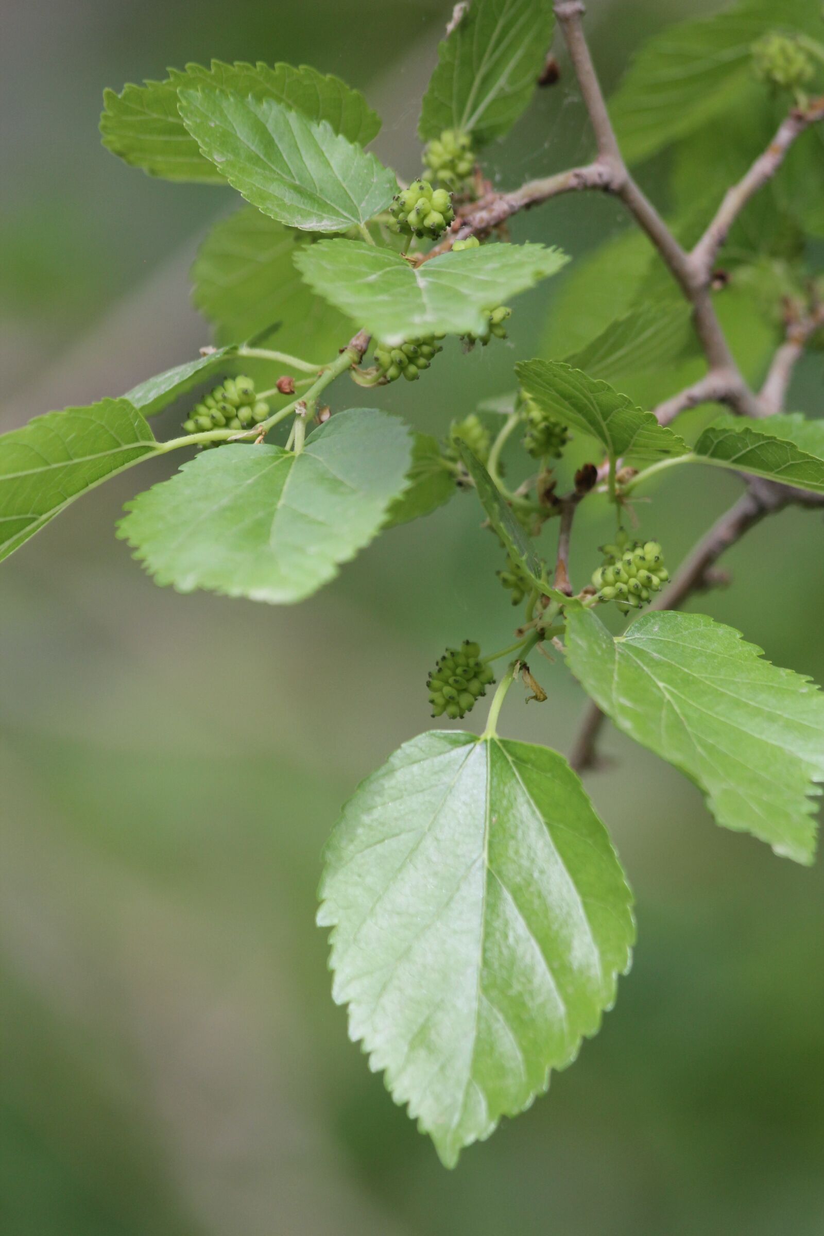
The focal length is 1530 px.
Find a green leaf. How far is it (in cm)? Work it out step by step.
Pixel: (473, 928)
Edges: (451, 1166), (473, 736)
Size in the image = √((473 - 451)² + (1166 - 736)²) = 431 px
Physical size ≈ 6.2 cm
Distance from the camera = focal length · physical size / size in the image = 1530 · 6.2 / 431 = 22.0 cm
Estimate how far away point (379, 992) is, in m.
0.218
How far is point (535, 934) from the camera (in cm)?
22.0
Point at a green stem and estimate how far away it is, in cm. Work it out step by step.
Pixel: (507, 685)
Edges: (481, 740), (534, 631)
Size in the image = √((534 - 481)² + (740 - 631)²) = 121 px
Physical size ≈ 1.9 cm
Distance from the camera = focal length · physical size / size in the image = 1530 · 1.9 / 121 = 24.0 cm
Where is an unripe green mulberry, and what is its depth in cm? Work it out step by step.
Pixel: (227, 408)
Edges: (183, 427), (256, 396)
Size in the image = √((256 - 183)² + (427 - 396)²) = 79 px
Physical size ≈ 1.2 cm
Distance from the camera = focal length · physical size / size in the image = 1530 · 1.2 / 79 = 23.2 cm
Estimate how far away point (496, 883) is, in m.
0.224
